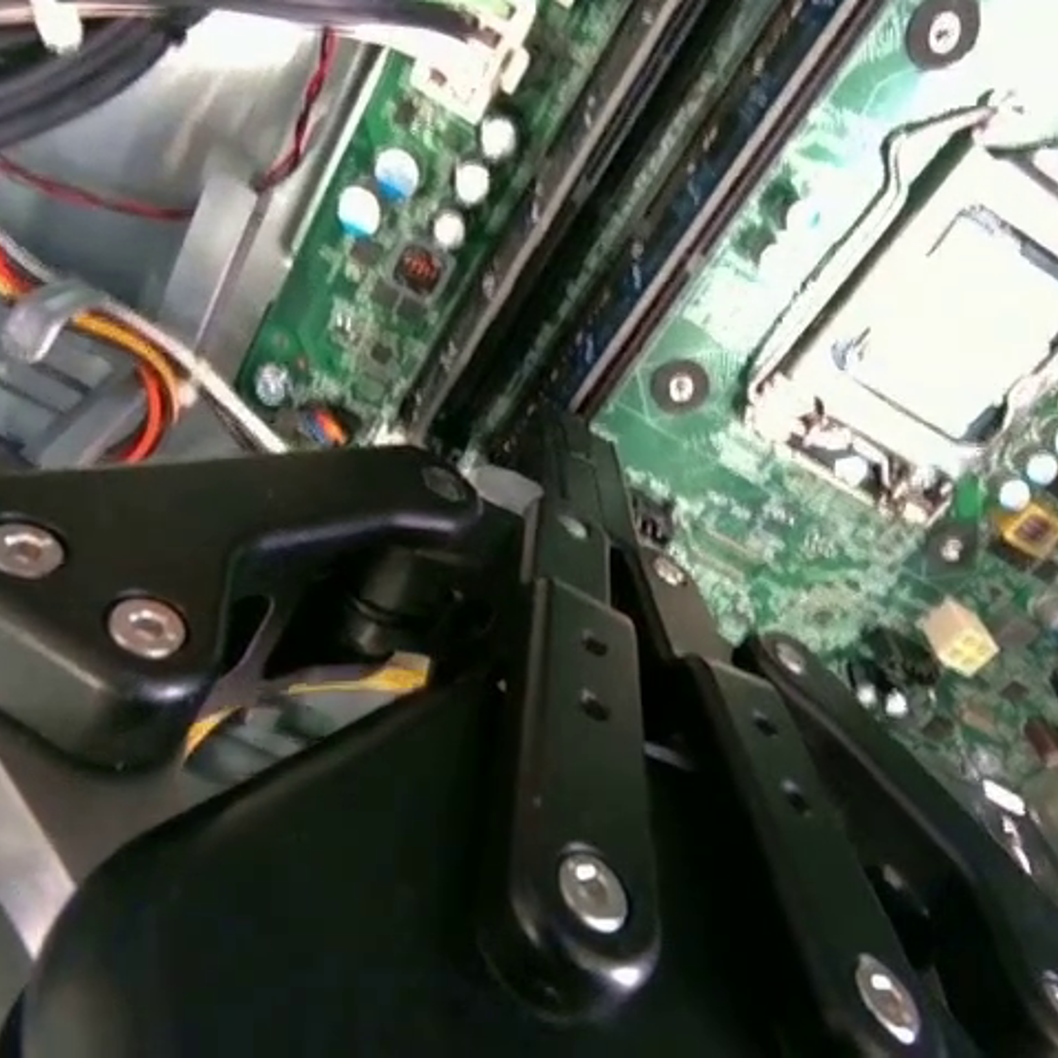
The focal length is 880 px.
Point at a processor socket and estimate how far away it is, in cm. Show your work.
Location: (924, 340)
Endpoints: (842, 483), (1044, 180)
Apparent span = √((1044 − 842)² + (483 − 180)²) = 364 px
Actual span ≈ 6.6 cm
Distance = focal length × actual span / apparent span = 880 × 6.6 / 364 = 16.0 cm
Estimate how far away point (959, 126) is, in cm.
15.1
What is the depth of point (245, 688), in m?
0.10
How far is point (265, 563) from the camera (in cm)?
9.3
